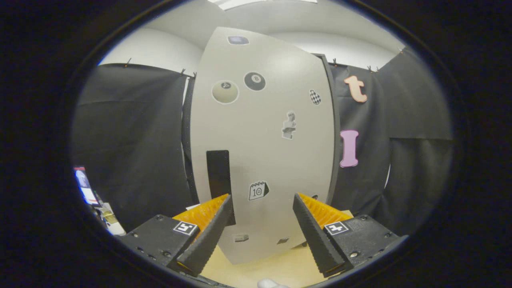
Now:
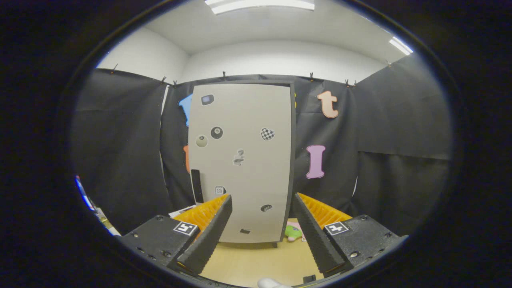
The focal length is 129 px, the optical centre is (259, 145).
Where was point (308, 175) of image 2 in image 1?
[341, 163]
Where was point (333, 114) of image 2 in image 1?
[362, 98]
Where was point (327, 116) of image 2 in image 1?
[357, 100]
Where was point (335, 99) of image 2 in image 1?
[362, 84]
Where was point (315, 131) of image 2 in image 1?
[347, 115]
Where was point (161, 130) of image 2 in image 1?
[183, 120]
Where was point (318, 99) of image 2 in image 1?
[345, 83]
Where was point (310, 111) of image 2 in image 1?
[339, 95]
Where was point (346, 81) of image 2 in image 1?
[369, 68]
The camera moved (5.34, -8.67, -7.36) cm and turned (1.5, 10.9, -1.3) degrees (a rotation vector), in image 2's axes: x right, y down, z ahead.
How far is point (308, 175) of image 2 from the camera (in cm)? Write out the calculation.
In image 1: (341, 163)
Lens distortion: too large to triangulate
Depth by eye ≈ 93.5 cm
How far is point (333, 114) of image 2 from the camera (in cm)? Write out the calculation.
In image 1: (362, 98)
Lens distortion: too large to triangulate
Depth by eye ≈ 91.5 cm
